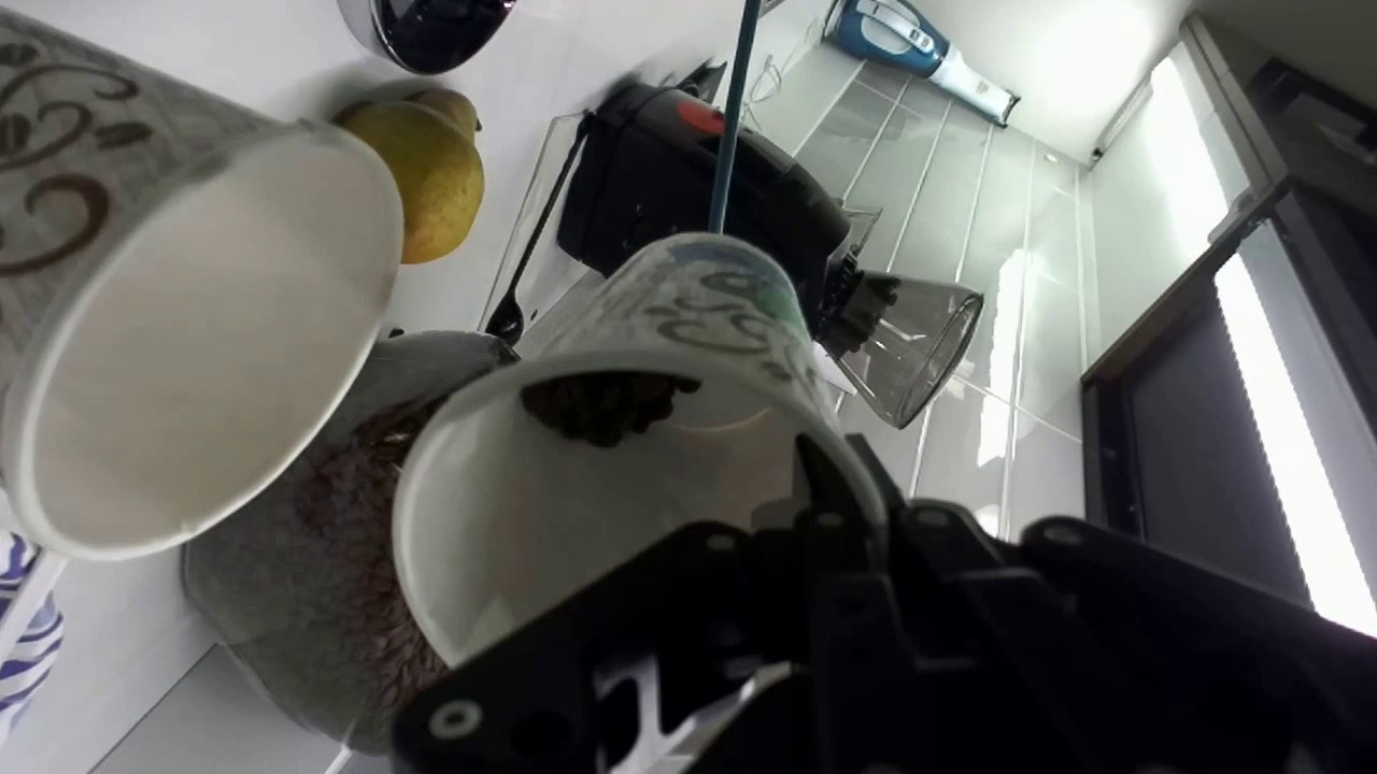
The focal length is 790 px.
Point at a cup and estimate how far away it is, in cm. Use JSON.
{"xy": [528, 506], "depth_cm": 18.8}
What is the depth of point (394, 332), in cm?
48.6
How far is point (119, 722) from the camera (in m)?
0.43
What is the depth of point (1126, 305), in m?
1.08
